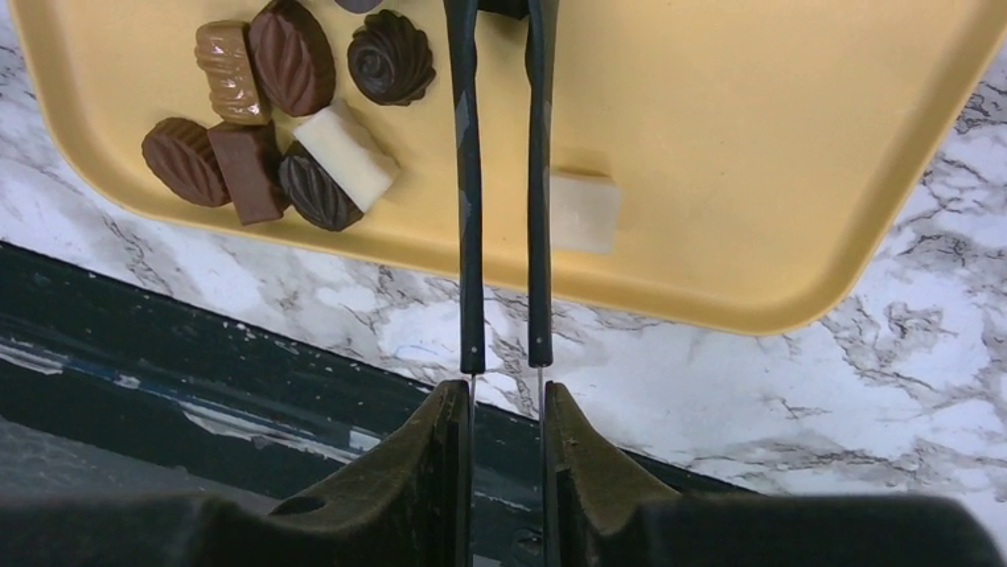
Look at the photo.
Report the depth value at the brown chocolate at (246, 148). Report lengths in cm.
19.8 centimeters
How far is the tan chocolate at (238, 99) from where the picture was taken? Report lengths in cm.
19.0 centimeters
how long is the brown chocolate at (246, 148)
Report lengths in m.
0.034 meters
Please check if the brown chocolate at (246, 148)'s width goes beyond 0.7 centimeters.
yes
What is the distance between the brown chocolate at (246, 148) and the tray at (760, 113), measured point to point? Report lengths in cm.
17.9 centimeters
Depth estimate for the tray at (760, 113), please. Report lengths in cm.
19.7 centimeters
